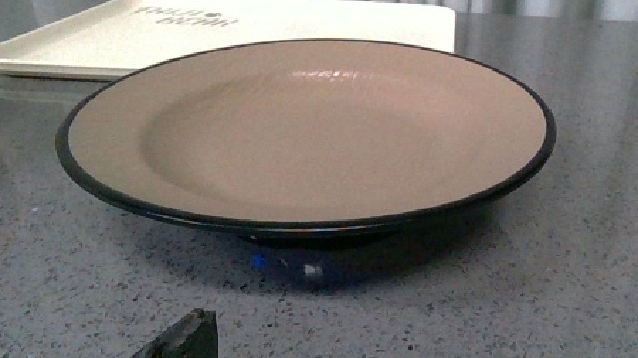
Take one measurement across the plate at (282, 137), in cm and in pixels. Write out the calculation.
Real span ≈ 20.6 cm
Edge pixels: (57, 138), (555, 138)
Span in pixels = 555 - 57 = 498 px
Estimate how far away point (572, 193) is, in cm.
30.2
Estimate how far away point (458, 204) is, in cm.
19.2
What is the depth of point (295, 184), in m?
0.270
